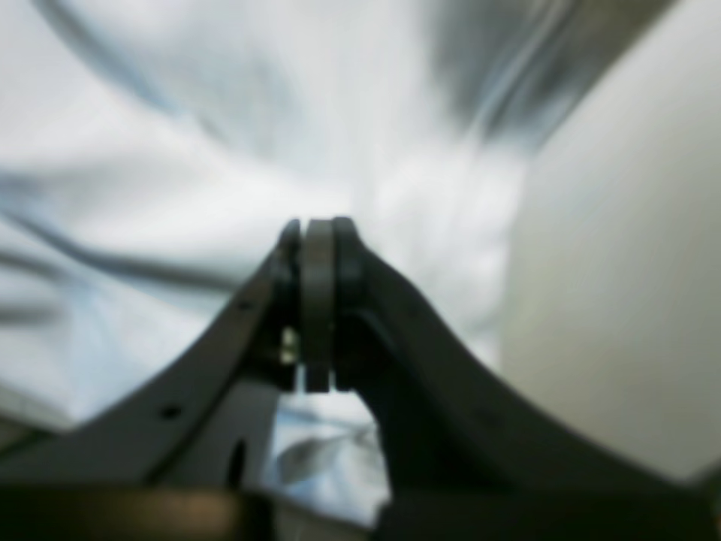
point x=610, y=170 camera distance	19.0 cm
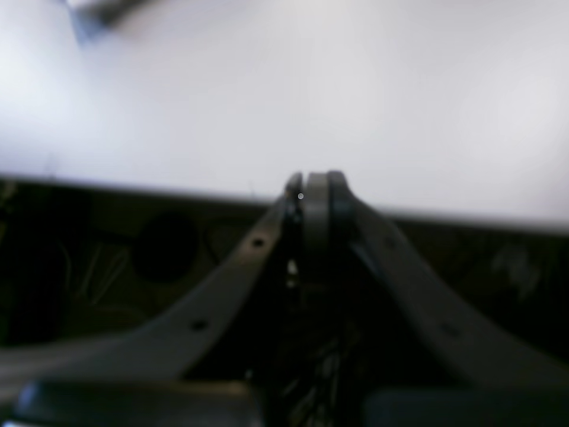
point x=426, y=199 camera distance	15.1 cm
